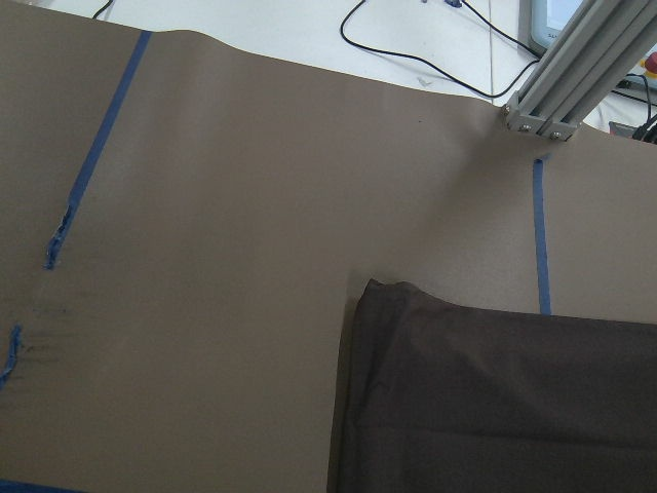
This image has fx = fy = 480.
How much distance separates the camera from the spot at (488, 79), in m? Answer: Somewhere near 0.660 m.
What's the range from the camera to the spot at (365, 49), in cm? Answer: It's 65.0 cm away.
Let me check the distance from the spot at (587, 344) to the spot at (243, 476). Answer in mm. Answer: Just about 293 mm.
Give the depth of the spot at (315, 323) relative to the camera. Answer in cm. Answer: Roughly 37.1 cm from the viewpoint.
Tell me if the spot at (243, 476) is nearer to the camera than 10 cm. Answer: no
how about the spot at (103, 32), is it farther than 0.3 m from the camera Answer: yes
